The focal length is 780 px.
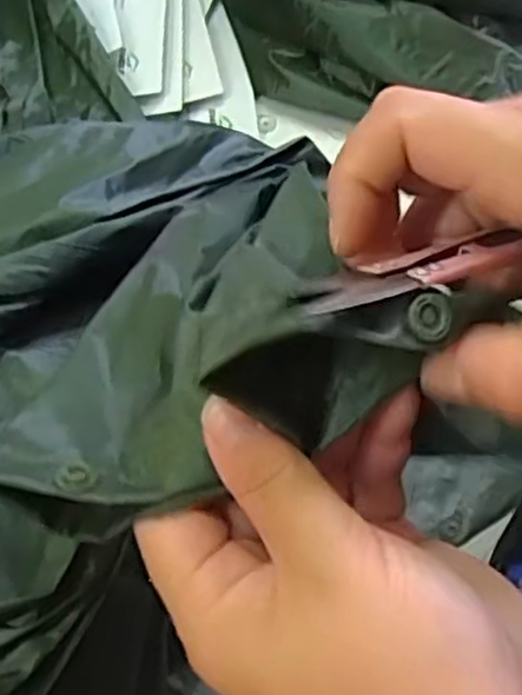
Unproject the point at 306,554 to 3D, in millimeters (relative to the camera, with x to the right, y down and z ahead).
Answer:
(11, 47, 186)

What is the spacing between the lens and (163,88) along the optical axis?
53.4 centimetres

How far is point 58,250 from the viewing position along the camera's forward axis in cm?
36.9

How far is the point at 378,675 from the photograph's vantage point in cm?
17.9

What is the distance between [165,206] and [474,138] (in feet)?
0.794

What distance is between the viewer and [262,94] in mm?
548

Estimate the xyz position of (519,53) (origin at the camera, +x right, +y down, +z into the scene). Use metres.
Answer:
(0.173, -0.197, 0.501)

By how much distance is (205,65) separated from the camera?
1.817 feet

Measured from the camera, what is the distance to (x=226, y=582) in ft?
0.666

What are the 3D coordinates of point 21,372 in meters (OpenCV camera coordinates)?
(-0.109, 0.010, 0.371)

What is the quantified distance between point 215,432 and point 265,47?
1.363ft

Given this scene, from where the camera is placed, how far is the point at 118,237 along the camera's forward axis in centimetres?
38.6

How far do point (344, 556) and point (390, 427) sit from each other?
0.044 m

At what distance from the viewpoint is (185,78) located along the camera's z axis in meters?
0.545

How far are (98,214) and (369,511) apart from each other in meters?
0.220

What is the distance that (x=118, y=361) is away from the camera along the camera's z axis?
28.1 cm
